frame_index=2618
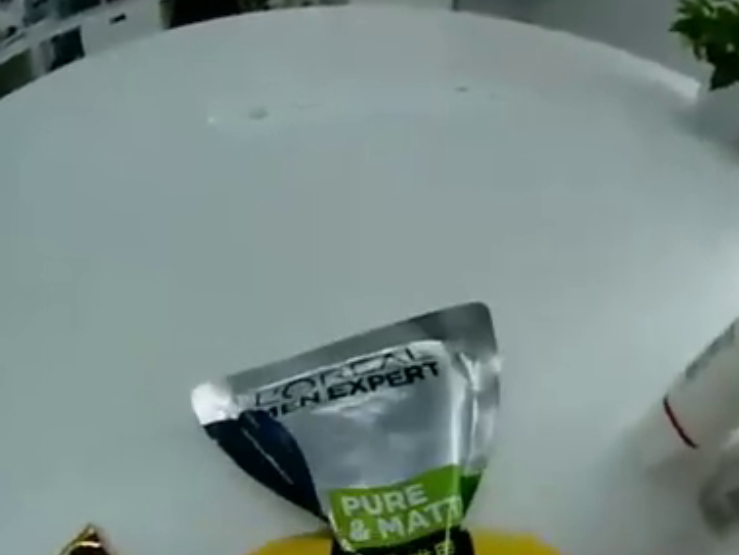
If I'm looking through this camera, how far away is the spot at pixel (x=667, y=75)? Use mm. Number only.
932
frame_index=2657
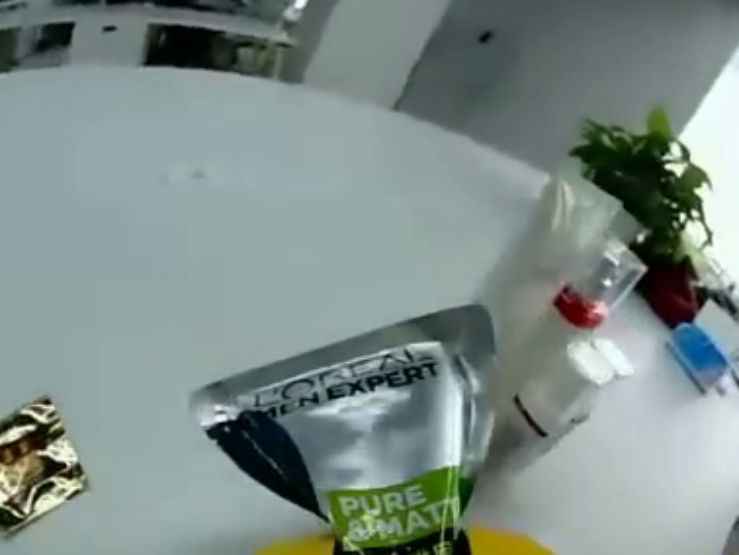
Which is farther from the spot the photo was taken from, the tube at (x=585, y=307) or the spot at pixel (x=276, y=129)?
spot at pixel (x=276, y=129)
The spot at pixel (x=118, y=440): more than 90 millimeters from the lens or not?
yep
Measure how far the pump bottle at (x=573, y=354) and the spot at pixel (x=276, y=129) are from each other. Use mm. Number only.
569
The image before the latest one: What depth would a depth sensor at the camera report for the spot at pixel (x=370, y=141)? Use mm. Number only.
281
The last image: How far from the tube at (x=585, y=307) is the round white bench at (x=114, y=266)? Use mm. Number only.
316
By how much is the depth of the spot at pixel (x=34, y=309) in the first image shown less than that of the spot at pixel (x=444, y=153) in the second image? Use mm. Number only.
763
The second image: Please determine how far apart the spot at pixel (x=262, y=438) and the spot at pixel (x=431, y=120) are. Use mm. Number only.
3316
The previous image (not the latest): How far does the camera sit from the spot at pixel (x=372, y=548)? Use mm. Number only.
95
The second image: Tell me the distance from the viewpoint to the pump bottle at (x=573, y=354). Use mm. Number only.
180
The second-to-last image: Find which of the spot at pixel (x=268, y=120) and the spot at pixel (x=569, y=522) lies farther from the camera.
spot at pixel (x=268, y=120)
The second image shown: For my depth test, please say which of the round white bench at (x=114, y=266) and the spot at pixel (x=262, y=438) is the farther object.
round white bench at (x=114, y=266)
